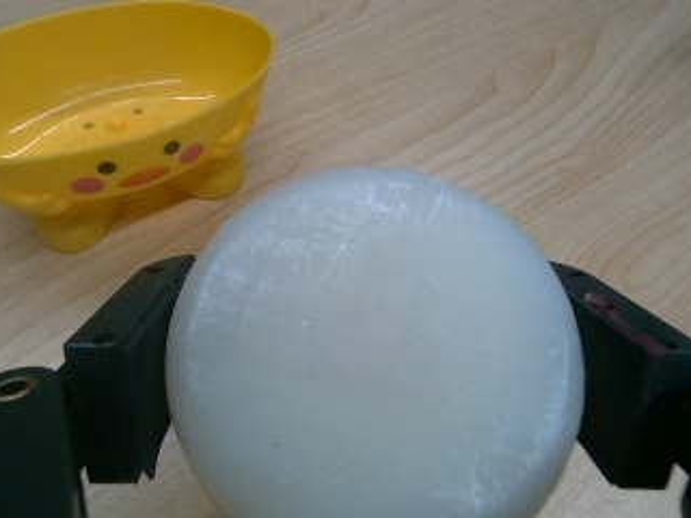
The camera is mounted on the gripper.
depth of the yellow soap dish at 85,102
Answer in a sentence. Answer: It's about 179 millimeters away.
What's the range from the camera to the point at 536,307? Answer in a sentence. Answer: It's about 74 millimeters away.
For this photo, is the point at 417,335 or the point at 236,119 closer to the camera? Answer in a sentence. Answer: The closer one is the point at 417,335.
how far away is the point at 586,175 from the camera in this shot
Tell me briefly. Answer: Somewhere near 238 millimeters.
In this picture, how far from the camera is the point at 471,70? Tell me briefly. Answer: Estimated at 272 millimeters.
